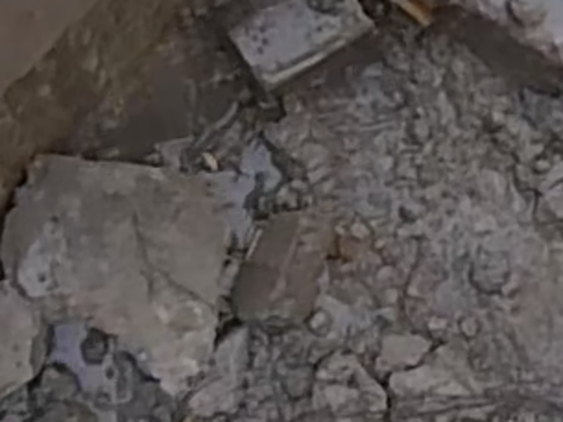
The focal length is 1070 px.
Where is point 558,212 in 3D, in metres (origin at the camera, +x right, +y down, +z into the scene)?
(0.182, 0.001, 0.700)

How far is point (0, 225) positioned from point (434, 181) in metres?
0.289

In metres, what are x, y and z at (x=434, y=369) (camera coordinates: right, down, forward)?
(0.100, 0.103, 0.692)

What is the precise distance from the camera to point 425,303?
70.8cm

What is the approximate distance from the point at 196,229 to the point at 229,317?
0.235 feet

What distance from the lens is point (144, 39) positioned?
0.724m

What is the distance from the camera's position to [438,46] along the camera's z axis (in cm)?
72.9

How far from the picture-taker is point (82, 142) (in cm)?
74.3

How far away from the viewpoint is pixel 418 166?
722 millimetres

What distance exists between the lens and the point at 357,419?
0.674 metres

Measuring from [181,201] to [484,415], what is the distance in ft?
0.780

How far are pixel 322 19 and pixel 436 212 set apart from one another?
149 millimetres

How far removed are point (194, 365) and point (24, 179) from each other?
162 millimetres

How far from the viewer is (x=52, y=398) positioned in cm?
71.2

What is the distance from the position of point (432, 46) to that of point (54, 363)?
333mm

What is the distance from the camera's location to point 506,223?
0.709 meters

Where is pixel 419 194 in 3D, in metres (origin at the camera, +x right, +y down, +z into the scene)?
(0.093, -0.011, 0.720)

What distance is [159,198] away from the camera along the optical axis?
671 mm
